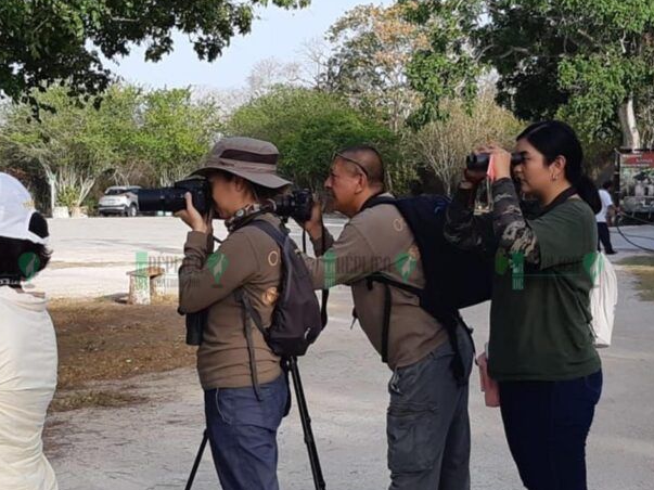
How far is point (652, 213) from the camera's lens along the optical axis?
3077 cm

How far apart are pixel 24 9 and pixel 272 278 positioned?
21.4ft

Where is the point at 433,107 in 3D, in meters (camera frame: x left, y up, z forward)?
(-3.28, 4.24, 33.92)

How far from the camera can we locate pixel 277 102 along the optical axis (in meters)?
57.2

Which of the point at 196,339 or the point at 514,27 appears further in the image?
the point at 514,27

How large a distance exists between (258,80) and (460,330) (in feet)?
212

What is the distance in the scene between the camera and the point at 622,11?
30.9 meters

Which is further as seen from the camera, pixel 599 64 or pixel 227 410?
pixel 599 64

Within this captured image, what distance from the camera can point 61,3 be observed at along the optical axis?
379 inches

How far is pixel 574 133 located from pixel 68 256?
21.4 m

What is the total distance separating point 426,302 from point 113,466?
286 centimetres

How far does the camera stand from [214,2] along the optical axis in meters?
11.5

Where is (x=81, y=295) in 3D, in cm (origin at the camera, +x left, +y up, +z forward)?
(366, -75, 1606)

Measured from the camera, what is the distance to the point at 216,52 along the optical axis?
40.1ft

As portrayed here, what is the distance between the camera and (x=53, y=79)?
39.0 feet

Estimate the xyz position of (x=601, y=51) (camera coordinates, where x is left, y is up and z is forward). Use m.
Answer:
(-8.25, 5.82, 33.28)

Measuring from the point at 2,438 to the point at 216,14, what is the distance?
376 inches

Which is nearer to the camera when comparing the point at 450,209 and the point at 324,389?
the point at 450,209

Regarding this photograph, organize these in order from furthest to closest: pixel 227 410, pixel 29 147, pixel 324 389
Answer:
pixel 29 147 > pixel 324 389 > pixel 227 410

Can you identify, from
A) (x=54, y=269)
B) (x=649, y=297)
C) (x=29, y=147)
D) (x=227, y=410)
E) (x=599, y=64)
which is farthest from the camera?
(x=29, y=147)

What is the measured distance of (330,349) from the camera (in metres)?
10.7

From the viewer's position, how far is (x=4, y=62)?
10.5 m

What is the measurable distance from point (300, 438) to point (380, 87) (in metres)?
50.7
